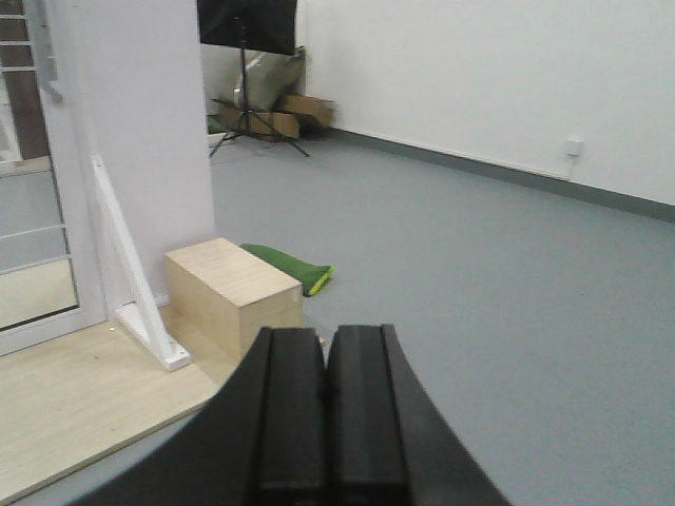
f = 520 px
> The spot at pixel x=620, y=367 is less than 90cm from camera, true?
no
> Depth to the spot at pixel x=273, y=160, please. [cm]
approx. 398.3cm
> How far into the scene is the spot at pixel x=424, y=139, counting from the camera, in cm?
approx. 399.2cm
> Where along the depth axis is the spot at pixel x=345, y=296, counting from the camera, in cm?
approx. 201.8cm
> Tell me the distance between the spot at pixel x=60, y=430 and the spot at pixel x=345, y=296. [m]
approx. 1.052m
